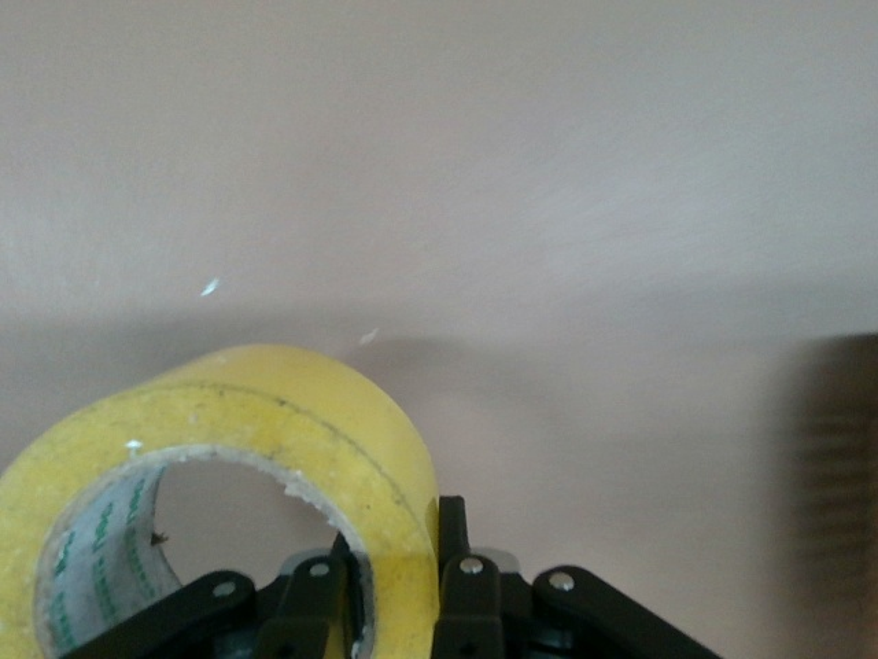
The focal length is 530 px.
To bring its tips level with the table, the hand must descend 75 millimeters.
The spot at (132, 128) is 0 millimeters above the table.
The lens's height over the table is 234 millimeters.
